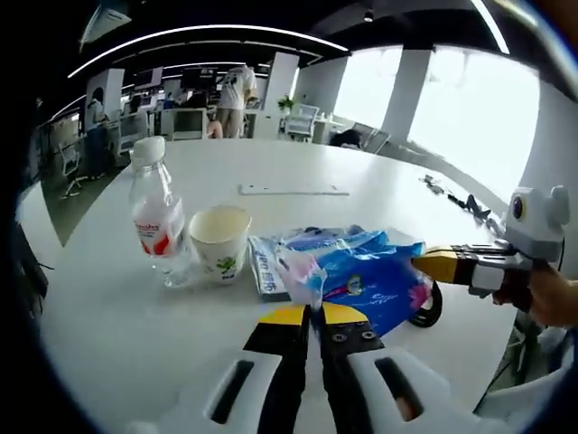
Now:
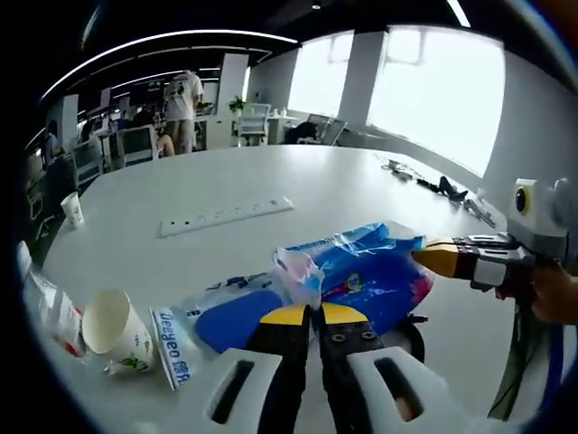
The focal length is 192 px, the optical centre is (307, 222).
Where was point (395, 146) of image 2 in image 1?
[432, 164]
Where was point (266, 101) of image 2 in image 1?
[314, 104]
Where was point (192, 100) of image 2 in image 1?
[244, 93]
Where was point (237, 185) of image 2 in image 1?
[300, 171]
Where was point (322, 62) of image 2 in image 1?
[370, 73]
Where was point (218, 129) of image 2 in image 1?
[266, 124]
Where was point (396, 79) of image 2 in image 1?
[439, 98]
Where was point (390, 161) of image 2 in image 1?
[426, 175]
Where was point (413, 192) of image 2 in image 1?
[442, 204]
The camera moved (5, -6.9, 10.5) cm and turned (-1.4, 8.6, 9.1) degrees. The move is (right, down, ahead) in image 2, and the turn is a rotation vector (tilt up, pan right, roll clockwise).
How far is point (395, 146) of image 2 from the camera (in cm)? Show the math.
In image 1: (432, 164)
Lens distortion: too large to triangulate
Depth by eye ≈ 206.8 cm
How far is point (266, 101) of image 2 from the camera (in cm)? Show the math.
In image 1: (314, 104)
Lens distortion: too large to triangulate
Depth by eye ≈ 424.8 cm
